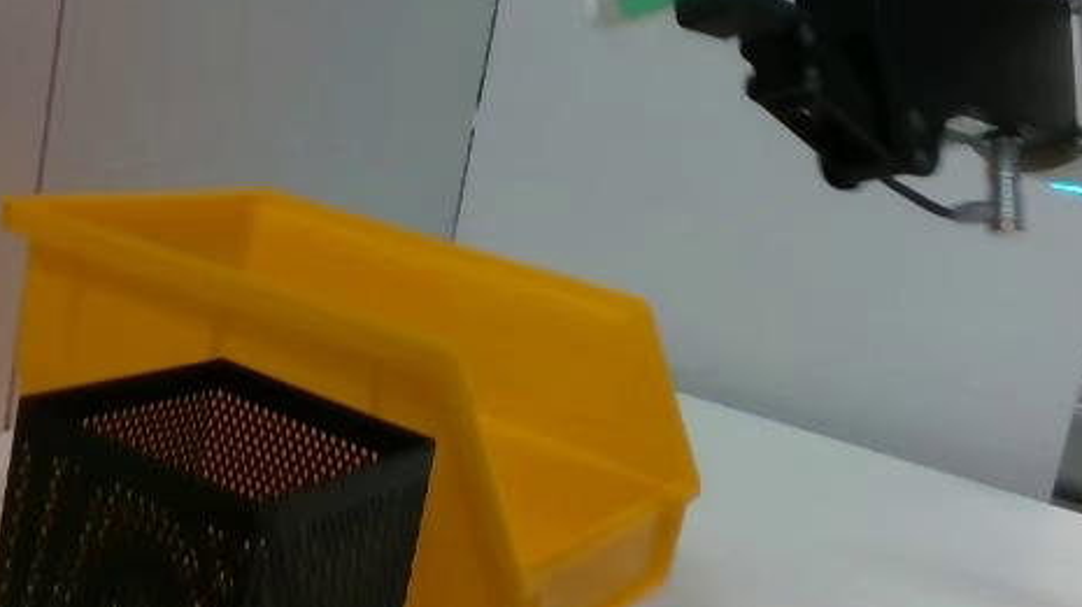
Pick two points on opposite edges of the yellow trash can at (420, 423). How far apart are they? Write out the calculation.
Real size ≈ 23.3 cm
Edges: (160, 193), (624, 605)
Apparent size = √((624 − 160)² + (605 − 193)²) = 621 px
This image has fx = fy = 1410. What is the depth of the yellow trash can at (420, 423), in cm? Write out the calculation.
Depth = focal length × real size / apparent size = 1410 × 23.3 / 621 = 52.9 cm
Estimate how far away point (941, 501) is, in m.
0.773
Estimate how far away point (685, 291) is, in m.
0.923
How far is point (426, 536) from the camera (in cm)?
41.3
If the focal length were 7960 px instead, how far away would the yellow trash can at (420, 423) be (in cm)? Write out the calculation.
Depth = focal length × real size / apparent size = 7960 × 23.3 / 621 = 298.7 cm
